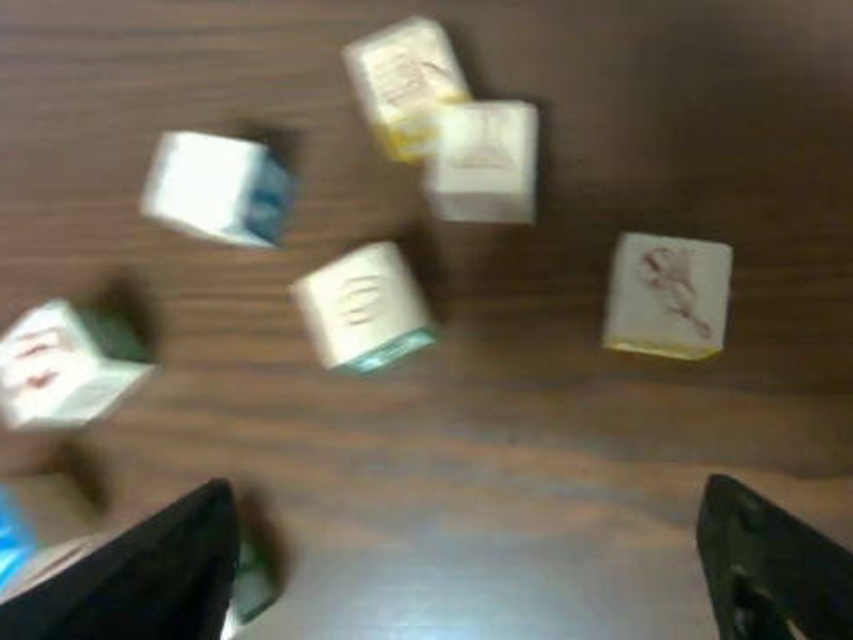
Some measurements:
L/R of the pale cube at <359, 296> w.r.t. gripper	left
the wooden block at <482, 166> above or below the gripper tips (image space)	above
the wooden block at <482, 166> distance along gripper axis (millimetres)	106
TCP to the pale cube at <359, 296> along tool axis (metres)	0.09
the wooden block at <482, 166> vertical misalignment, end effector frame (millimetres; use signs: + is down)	-40
